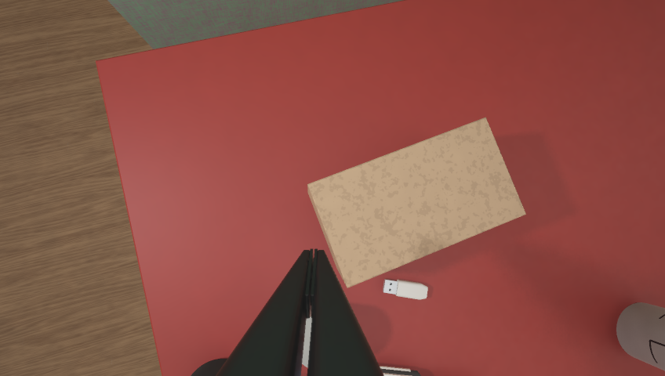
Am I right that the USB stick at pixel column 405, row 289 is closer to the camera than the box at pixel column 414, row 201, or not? No.
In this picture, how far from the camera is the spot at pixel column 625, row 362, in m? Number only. 0.323
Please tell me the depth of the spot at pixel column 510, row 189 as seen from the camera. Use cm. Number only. 23.9
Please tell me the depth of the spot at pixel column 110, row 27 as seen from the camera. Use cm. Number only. 120.7
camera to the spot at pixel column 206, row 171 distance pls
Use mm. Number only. 309
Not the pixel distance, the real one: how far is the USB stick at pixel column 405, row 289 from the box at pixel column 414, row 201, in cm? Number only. 11.0
